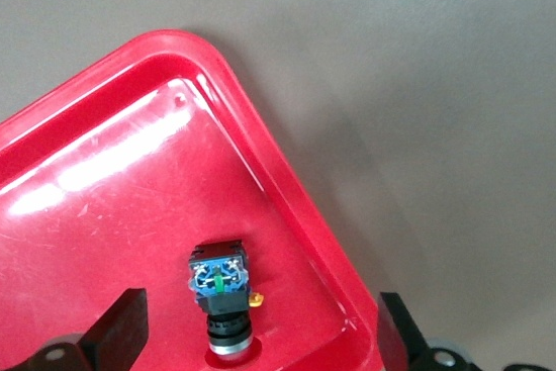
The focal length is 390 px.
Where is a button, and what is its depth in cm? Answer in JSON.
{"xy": [220, 295], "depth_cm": 24.2}
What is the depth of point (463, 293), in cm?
29.4
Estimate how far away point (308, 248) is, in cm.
25.6
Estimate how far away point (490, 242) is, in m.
0.29
